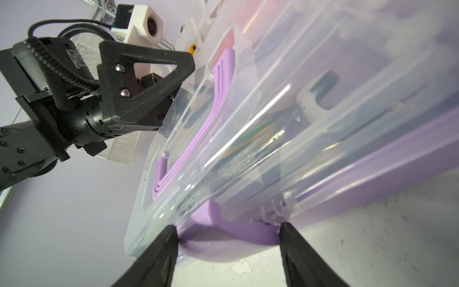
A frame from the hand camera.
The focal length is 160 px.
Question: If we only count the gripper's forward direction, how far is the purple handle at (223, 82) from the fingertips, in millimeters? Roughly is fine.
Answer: 20 millimeters

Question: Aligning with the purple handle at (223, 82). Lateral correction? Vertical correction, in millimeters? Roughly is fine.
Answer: left 3 millimeters, then up 77 millimeters

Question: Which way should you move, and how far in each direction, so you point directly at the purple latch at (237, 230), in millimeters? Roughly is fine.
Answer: right 5 millimeters, then up 14 millimeters

